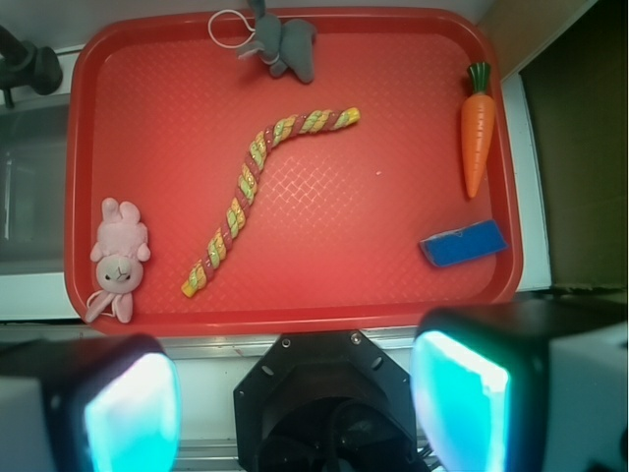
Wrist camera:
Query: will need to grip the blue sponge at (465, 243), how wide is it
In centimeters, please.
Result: about 2.8cm
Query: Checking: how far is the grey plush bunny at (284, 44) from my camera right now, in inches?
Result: about 11.2in
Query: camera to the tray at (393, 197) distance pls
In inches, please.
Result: about 11.7in
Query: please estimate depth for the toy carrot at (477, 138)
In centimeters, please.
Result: about 28.2cm
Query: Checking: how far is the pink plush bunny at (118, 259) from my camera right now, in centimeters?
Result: about 26.8cm
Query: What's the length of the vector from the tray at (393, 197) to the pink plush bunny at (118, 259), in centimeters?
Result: about 24.7cm
